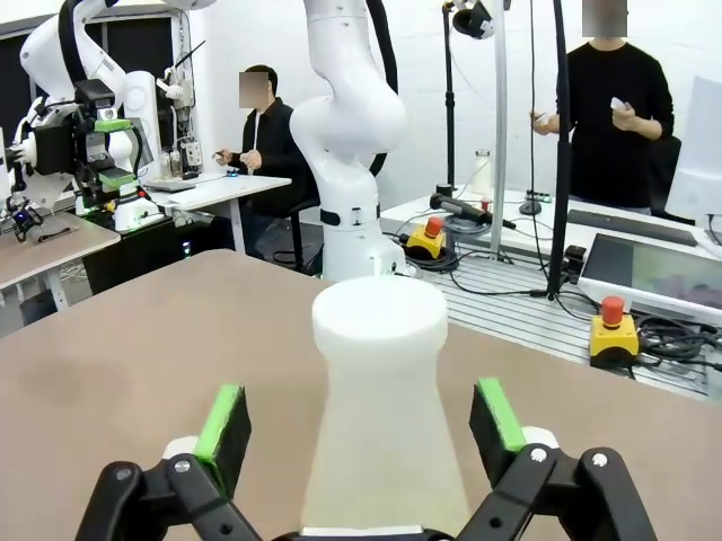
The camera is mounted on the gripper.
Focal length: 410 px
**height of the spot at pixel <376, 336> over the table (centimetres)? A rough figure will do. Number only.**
17

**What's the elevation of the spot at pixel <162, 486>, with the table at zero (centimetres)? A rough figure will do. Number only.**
16

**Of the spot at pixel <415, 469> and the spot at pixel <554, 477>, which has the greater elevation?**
spot at pixel <554, 477>

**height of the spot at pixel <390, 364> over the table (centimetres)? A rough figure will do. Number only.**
16

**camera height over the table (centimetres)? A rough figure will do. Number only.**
24

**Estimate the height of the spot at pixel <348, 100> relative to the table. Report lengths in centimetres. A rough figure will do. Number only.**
25

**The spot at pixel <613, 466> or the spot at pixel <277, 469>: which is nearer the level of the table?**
spot at pixel <277, 469>

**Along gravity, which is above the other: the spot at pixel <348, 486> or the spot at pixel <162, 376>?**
spot at pixel <348, 486>

